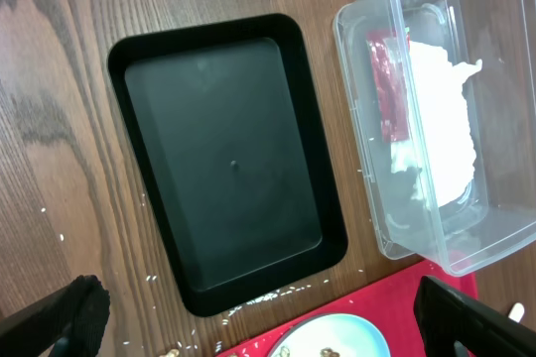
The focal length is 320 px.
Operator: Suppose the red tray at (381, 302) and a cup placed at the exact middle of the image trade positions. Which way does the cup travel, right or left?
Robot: right
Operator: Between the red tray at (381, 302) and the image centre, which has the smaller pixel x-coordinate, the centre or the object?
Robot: the centre
